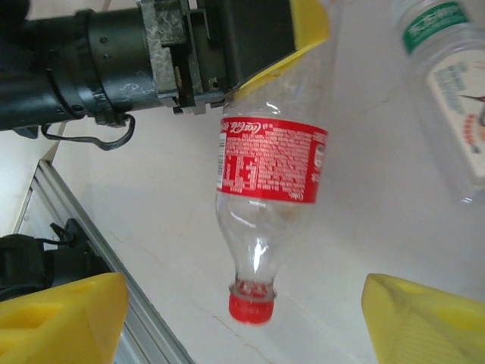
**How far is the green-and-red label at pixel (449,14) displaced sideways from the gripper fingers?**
I'd say 13.5 cm to the right.

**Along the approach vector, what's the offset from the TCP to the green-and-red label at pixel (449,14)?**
15.8 cm in the pointing direction.

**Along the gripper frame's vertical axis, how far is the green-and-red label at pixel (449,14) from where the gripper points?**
About 8.3 cm up.

